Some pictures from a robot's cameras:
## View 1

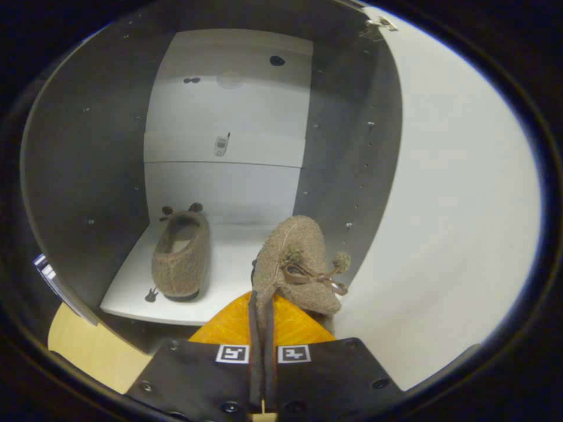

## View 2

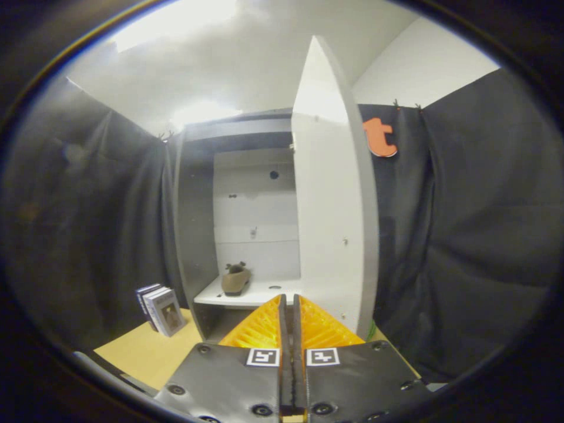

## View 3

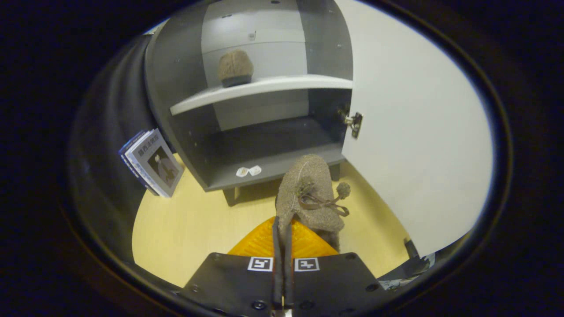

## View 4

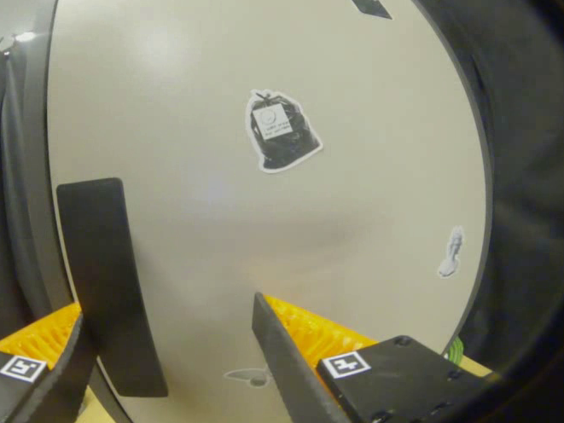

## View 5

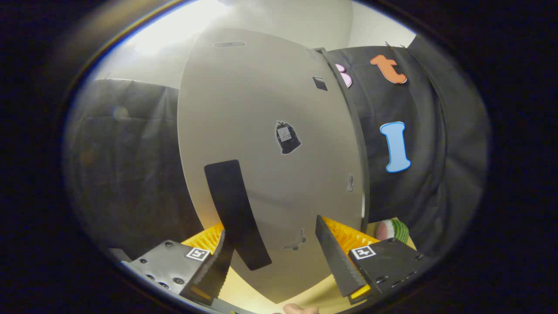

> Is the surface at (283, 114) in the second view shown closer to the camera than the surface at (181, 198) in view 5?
yes
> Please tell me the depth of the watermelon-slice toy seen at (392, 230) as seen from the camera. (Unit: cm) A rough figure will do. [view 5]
44
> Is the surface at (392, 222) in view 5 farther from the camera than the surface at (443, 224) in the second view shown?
no
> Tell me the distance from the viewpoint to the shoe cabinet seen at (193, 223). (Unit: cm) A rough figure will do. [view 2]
57
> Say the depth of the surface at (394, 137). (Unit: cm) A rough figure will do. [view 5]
58
